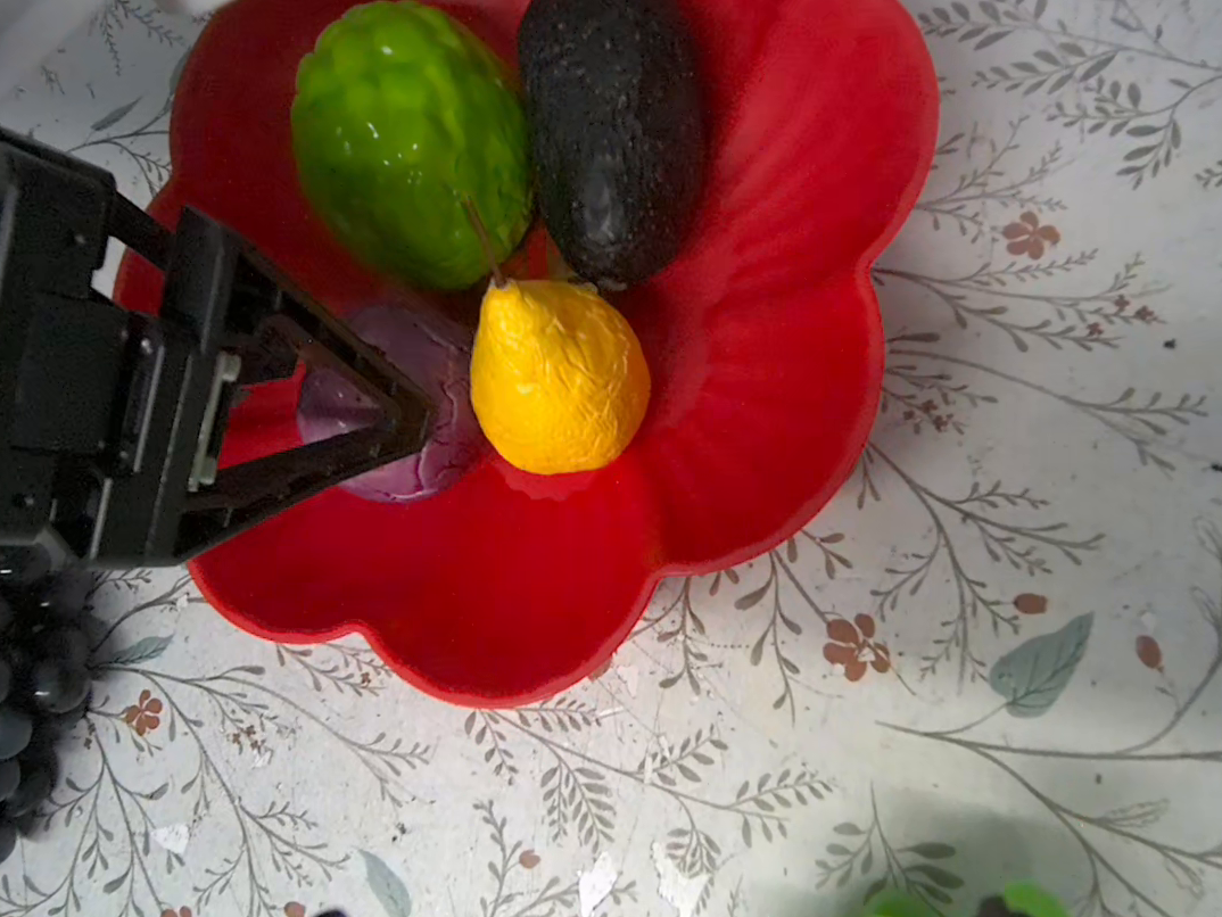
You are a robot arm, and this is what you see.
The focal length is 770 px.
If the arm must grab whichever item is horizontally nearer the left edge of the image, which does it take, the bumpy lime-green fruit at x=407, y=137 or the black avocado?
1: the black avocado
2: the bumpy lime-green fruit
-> 2
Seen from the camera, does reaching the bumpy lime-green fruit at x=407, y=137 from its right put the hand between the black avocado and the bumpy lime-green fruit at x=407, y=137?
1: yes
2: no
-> 1
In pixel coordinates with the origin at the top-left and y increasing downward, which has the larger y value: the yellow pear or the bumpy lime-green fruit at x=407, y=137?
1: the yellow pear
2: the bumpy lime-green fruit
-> 1
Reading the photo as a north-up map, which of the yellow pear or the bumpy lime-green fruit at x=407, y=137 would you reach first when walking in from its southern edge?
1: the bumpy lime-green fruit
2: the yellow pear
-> 2
